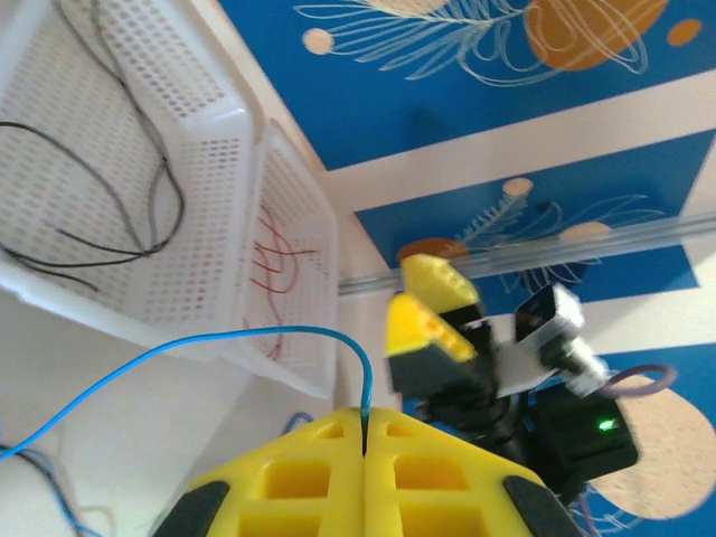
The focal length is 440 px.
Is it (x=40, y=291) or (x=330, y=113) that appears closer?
(x=40, y=291)

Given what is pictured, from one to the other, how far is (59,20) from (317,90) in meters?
0.299

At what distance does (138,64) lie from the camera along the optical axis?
1.606 feet

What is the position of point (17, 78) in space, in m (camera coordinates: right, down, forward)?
(-0.301, -0.166, 0.384)

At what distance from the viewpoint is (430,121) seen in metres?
0.663

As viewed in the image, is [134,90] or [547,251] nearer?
[134,90]

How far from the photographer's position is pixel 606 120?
0.664 meters

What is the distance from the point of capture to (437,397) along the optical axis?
0.304 metres

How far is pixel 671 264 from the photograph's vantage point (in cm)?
88.7

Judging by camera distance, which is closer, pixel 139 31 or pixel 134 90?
pixel 139 31

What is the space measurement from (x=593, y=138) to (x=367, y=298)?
1.998ft

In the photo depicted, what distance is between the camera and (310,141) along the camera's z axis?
2.286ft

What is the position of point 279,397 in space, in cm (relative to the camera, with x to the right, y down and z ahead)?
(-13.0, 21.2, 71.7)

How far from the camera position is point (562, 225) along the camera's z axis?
912mm

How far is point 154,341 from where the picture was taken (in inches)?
13.88

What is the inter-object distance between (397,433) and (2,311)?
0.391 metres

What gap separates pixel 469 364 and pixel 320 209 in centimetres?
55.2
